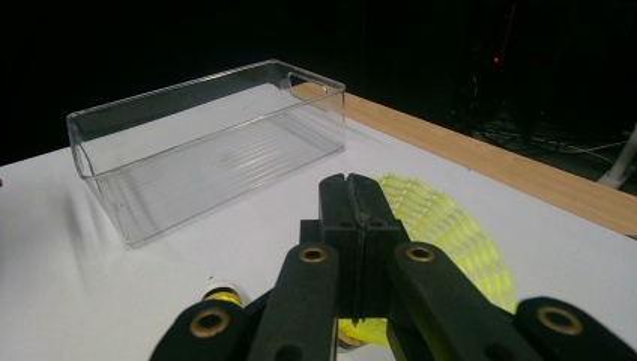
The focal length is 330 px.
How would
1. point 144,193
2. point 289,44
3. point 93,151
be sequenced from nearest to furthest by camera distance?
point 144,193, point 93,151, point 289,44

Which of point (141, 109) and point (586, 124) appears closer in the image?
point (141, 109)

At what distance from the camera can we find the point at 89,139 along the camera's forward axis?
13.94 inches

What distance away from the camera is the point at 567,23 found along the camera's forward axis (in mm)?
1131

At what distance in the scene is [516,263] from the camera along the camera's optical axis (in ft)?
0.797

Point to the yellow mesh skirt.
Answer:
[442,226]

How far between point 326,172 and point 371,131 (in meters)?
0.103

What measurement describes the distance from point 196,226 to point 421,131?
317mm

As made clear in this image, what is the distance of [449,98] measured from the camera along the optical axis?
143.1 centimetres

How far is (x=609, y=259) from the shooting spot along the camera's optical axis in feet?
0.787

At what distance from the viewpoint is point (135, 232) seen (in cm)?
28.1

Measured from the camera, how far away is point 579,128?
1322mm

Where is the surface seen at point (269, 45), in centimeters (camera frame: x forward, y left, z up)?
(101.9, 14.8, 42.5)

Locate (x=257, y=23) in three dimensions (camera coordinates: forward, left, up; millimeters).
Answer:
(944, 173, 460)

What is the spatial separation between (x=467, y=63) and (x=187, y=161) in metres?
1.545

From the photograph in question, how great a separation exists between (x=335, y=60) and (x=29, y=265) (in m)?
1.241

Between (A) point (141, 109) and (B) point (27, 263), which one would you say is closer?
(B) point (27, 263)

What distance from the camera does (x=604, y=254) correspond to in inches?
9.58
